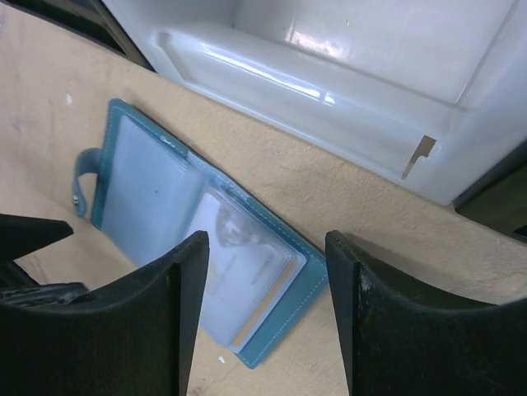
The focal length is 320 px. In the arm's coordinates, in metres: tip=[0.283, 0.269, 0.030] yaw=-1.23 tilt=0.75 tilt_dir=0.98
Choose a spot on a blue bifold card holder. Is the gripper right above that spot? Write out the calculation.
Blue bifold card holder: pixel (160, 193)
Where the gripper would land: (280, 226)
Offset right in the picture ≈ -0.075 m
Offset up in the picture ≈ 0.009 m
Picture right, in the arm's axes = (cos(yaw), sin(yaw)) = (cos(-1.23), sin(-1.23)) = (0.334, -0.942)
Picture up, in the arm's axes = (-sin(yaw), cos(yaw)) = (0.942, 0.334)
Move = offset right × picture right + offset up × picture up = -0.075 × (0.334, -0.942) + 0.009 × (0.942, 0.334) = (-0.017, 0.074) m
Target = tip + move = (0.283, 0.269) + (-0.017, 0.074) = (0.266, 0.343) m
Distance to move = √((-0.017)² + 0.074²) = 0.076 m
Lined up (within 0.02 m)? 0.076 ≥ 0.02, so no
